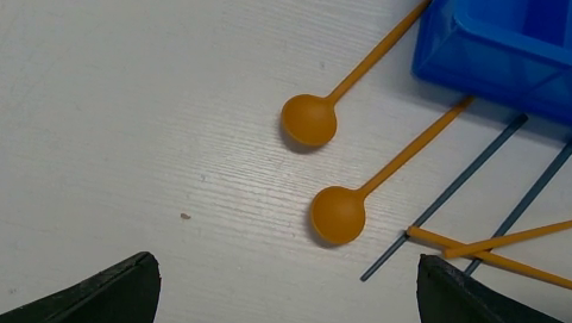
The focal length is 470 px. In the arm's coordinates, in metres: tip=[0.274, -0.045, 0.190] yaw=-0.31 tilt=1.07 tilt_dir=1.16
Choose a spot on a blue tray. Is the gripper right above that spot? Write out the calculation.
Blue tray: at (555, 19)
Going straight down, the gripper lands at: (248, 281)
Error right in the picture ~ 0.221 m
Error up in the picture ~ 0.196 m
Picture right, in the arm's axes = (cos(yaw), sin(yaw)) = (cos(-0.31), sin(-0.31)) = (0.952, -0.305)
Picture up, in the arm's axes = (-sin(yaw), cos(yaw)) = (0.305, 0.952)
Move = error right * picture right + error up * picture up = 0.221 * (0.952, -0.305) + 0.196 * (0.305, 0.952) = (0.270, 0.119) m
New position = tip + move = (0.274, -0.045) + (0.270, 0.119) = (0.544, 0.074) m
Length of the move = sqrt(0.270**2 + 0.119**2) = 0.295 m
Lined up (within 0.02 m)? 0.295 >= 0.02, so no
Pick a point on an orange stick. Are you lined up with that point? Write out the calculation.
Orange stick: at (434, 240)
Going straight down, the gripper lands at: (248, 281)
Error right in the picture ~ 0.134 m
Error up in the picture ~ 0.031 m
Picture right, in the arm's axes = (cos(yaw), sin(yaw)) = (cos(-0.31), sin(-0.31)) = (0.952, -0.305)
Picture up, in the arm's axes = (-sin(yaw), cos(yaw)) = (0.305, 0.952)
Move = error right * picture right + error up * picture up = 0.134 * (0.952, -0.305) + 0.031 * (0.305, 0.952) = (0.137, -0.011) m
New position = tip + move = (0.274, -0.045) + (0.137, -0.011) = (0.411, -0.056) m
Length of the move = sqrt(0.137**2 + (-0.011)**2) = 0.137 m
Lined up (within 0.02 m)? 0.137 >= 0.02, so no
